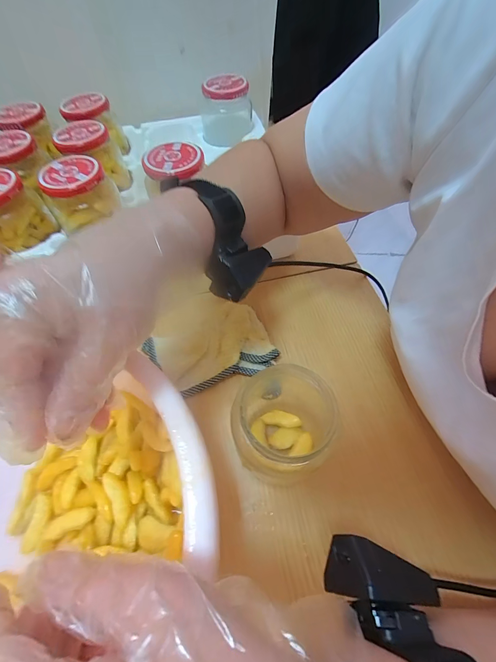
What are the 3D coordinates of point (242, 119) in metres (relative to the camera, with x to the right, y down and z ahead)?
(-0.010, -0.357, 0.497)

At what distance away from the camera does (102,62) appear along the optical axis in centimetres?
46.8

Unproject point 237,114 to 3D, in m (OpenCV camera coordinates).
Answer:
(-0.018, -0.355, 0.481)

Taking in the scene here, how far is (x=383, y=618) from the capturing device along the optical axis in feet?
0.48

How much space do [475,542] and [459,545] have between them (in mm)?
16

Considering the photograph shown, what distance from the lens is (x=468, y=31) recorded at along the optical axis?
165 mm

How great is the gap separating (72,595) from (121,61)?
668 millimetres

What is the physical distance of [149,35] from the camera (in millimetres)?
417

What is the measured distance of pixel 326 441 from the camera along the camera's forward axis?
300mm

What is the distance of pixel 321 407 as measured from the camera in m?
0.31

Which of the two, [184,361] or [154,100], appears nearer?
[184,361]

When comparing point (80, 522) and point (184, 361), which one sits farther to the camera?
point (184, 361)

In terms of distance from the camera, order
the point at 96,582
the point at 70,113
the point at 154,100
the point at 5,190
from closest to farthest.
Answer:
the point at 96,582
the point at 5,190
the point at 70,113
the point at 154,100

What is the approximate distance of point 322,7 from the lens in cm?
57.7

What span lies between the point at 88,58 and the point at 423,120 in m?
0.53

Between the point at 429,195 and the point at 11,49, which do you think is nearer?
the point at 429,195

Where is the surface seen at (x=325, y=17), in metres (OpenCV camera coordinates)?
(0.156, -0.629, 0.600)

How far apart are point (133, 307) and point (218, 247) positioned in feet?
0.37

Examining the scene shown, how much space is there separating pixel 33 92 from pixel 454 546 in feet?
2.98

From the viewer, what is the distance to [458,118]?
0.584ft

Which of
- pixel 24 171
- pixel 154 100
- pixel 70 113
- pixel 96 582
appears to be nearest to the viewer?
pixel 96 582

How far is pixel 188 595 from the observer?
10.2 cm

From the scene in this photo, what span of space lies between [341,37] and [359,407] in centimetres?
82.4
